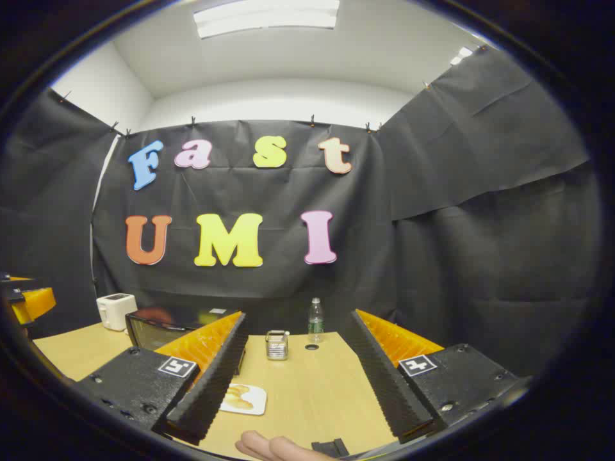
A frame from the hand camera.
* **the small metal holder at pixel x=277, y=344 or the oven at pixel x=153, y=330 farther away:** small metal holder
* **more distant of point x=250, y=140 / point x=159, y=301:** point x=250, y=140
* **distance between the oven at pixel x=153, y=330 and the small dark disc at pixel x=311, y=347 (m):** 0.601
